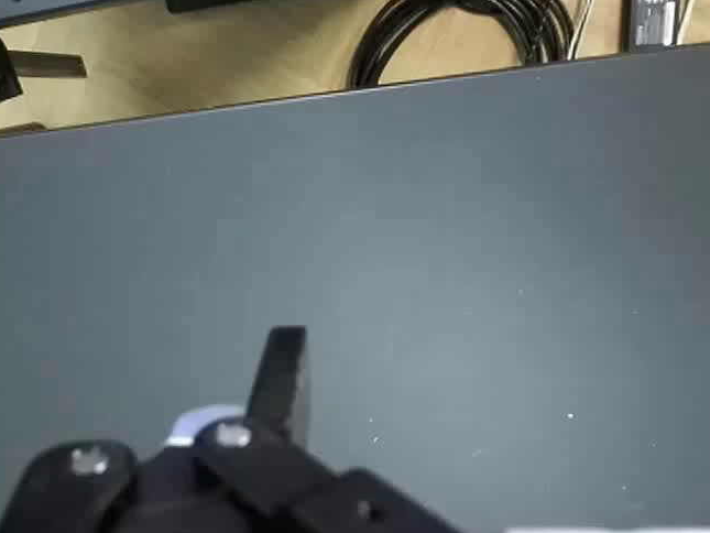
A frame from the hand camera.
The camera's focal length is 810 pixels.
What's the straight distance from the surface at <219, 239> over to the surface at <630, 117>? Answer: Close to 24.5cm.
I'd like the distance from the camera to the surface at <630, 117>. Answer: The camera is 44.4cm from the surface at <630, 117>.
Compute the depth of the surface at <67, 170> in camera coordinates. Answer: About 47.5cm.
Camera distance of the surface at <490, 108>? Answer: 45.0cm, roughly.
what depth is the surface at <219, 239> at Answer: The camera is 48.1cm from the surface at <219, 239>.
